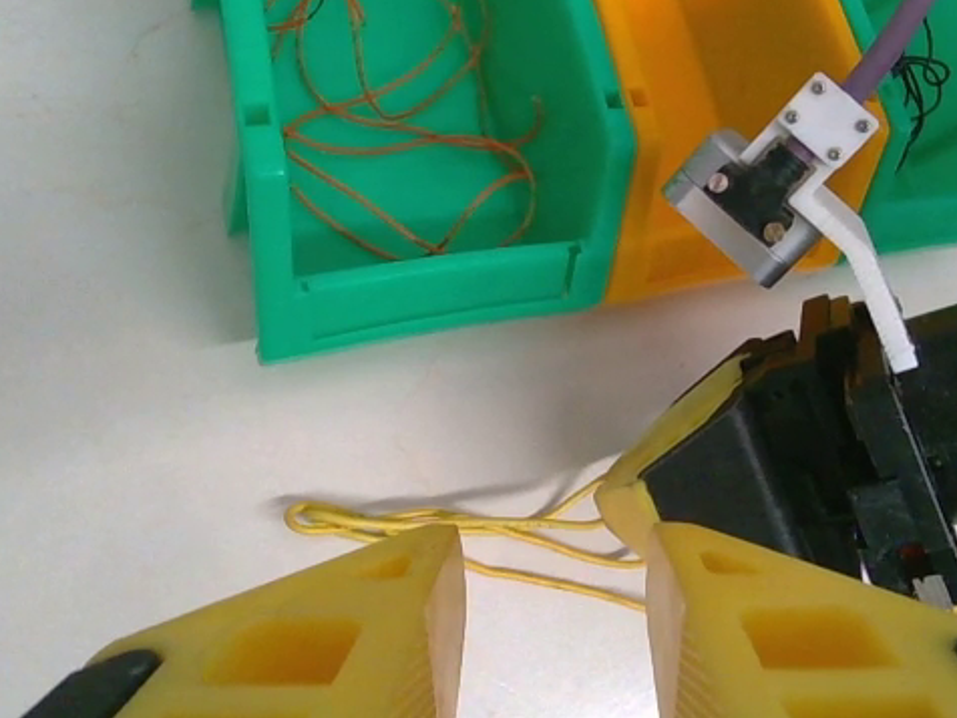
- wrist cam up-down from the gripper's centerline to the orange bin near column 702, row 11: 1.9 centimetres up
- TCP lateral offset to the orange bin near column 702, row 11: 7.4 centimetres right
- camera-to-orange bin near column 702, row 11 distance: 38.3 centimetres
